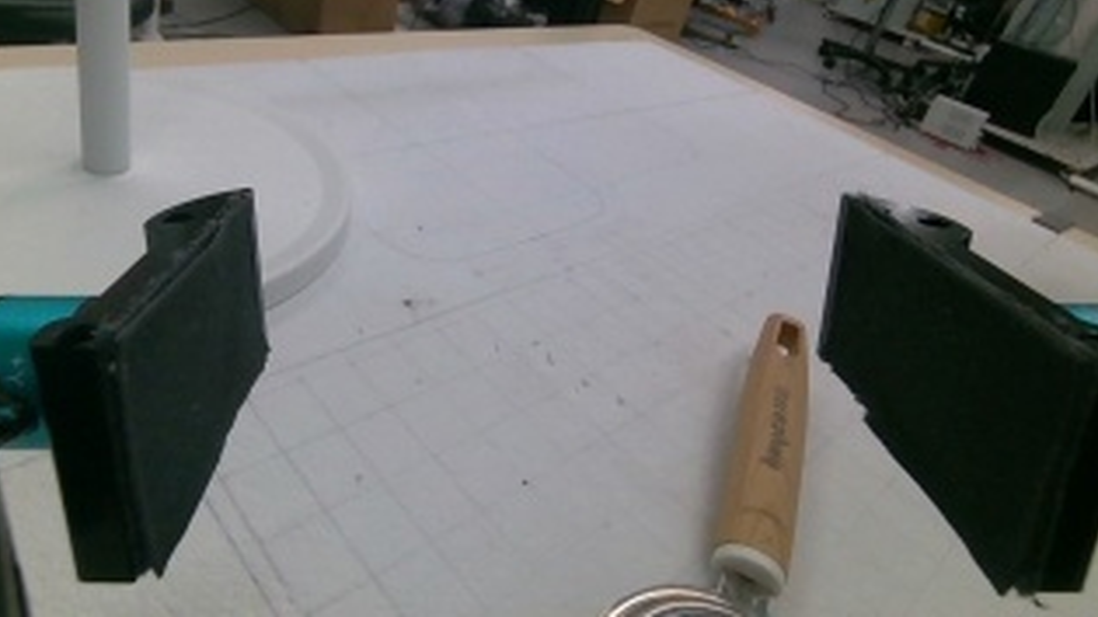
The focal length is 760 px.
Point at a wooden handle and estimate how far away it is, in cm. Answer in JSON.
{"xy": [765, 468], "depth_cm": 23.4}
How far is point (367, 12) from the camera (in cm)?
240.0
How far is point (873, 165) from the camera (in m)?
0.580
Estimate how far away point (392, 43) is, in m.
0.580
